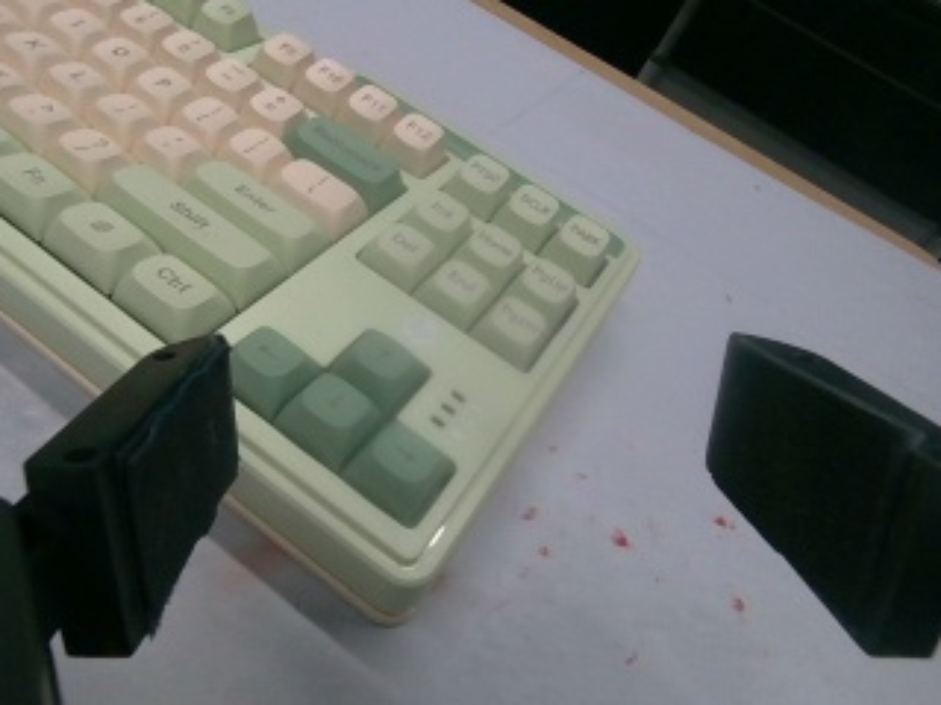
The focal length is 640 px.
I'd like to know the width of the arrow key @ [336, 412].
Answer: 1.7 cm.
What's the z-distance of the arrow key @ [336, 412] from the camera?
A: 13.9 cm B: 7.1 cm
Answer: A
